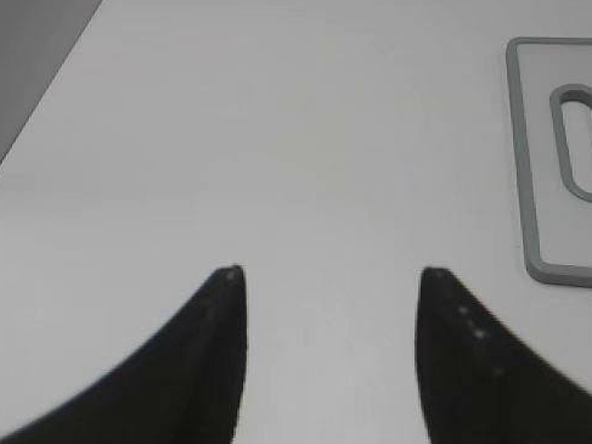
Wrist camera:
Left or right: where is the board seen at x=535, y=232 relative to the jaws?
Confirmed: right.
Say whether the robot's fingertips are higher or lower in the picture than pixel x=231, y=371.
In the picture, the robot's fingertips appear higher than pixel x=231, y=371.
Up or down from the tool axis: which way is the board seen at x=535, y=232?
You'd move down.
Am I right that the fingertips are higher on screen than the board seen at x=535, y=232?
No.
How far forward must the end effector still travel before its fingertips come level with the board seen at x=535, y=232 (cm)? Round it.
Something like 24 centimeters.
